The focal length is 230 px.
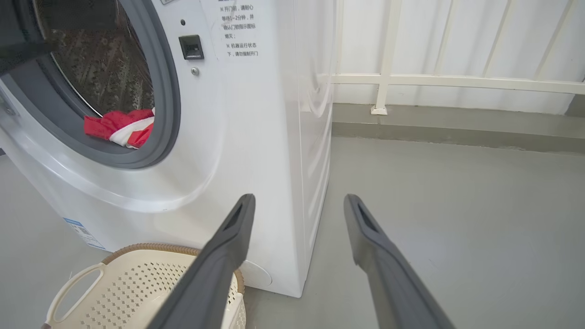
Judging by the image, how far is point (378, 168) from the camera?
0.85 m

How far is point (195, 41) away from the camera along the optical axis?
0.22 metres

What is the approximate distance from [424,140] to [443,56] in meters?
0.36

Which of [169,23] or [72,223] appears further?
[72,223]

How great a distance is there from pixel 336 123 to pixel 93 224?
3.072ft

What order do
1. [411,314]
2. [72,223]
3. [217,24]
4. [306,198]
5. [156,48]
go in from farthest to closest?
[72,223]
[306,198]
[156,48]
[217,24]
[411,314]

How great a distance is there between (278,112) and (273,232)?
188mm

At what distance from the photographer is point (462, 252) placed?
54.4cm

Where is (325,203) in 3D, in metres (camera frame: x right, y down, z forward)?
(0.107, 0.073, 0.714)

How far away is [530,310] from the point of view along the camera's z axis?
0.42 meters

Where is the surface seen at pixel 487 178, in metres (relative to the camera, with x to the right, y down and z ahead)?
(0.687, -0.007, 0.763)

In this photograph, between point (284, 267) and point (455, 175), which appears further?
point (455, 175)

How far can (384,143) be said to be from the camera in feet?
3.30

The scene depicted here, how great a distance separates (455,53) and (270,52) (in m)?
1.12

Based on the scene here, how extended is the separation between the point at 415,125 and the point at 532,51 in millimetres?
533

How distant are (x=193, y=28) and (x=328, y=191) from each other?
24.34 inches

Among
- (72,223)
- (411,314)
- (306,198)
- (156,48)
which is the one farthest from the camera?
(72,223)

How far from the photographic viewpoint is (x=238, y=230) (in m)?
0.08

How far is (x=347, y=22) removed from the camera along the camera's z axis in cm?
97.2

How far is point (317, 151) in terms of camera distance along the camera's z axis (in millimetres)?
440

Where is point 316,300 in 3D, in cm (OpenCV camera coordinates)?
(5.4, 25.8, 47.5)

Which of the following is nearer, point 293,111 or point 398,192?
point 293,111

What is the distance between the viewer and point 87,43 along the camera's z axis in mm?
493
